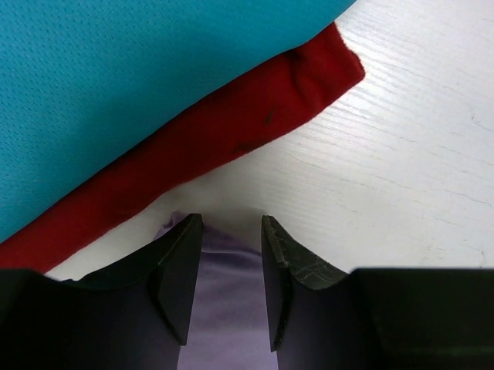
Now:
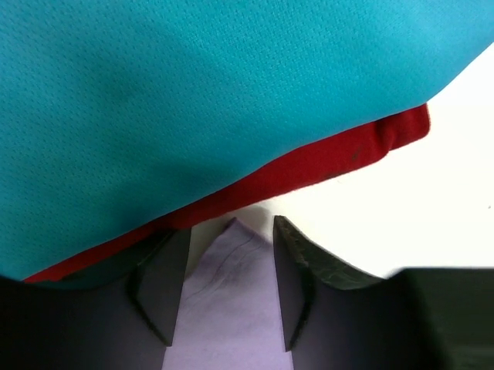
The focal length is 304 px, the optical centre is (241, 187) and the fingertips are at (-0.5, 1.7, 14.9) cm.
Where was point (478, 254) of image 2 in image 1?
out of view
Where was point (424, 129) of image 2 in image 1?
[354, 73]
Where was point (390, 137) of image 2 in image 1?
[310, 88]
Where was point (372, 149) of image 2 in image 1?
[292, 108]
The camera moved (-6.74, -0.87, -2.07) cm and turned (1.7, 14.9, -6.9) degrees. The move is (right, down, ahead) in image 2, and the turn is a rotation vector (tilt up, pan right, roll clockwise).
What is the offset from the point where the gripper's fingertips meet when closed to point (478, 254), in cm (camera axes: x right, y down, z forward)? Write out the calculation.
In image 1: out of view, so can't triangulate
Estimated depth ≈ 20.5 cm
Right of the camera ≈ 16.2 cm
Down from the camera ≈ 4.6 cm
Offset = (right, down, depth) − fingertips = (16.2, 4.6, 20.5) − (-0.5, 1.7, 14.9) = (16.7, 2.9, 5.6) cm
Between the fingers? no
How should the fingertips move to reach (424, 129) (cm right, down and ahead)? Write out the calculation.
In image 1: (354, 73)
Lens distortion: small
Corrected for the turn = (354, 73) rotated by (-1.7, -14.9, 6.9) degrees = (281, 99)
Parallax in x = 281 − 424 = -143 px
Pixels from centre = 281 − 241 = 40 px
Depth = (focal length × move right − pixels from centre × move ahead) ÷ parallax = (304 × (-6.74) − 40 × (-2.07)) ÷ (-143) = (-2048.96 − (-82.8)) ÷ (-143) = -1966.16 ÷ (-143) = 13.7 cm
Right of the camera = (x − centre x) × depth ÷ focal length = (424 − 241) × 13.7 ÷ 304 = 8.2 cm
Down from the camera = (y − centre y) × depth ÷ focal length = (129 − 187) × 13.7 ÷ 304 = -2.6 cm
Offset = (right, down, depth) − fingertips = (8.2, -2.6, 13.7) − (-0.5, 1.7, 14.9) = (8.7, -4.3, -1.2) cm
Between the fingers? no
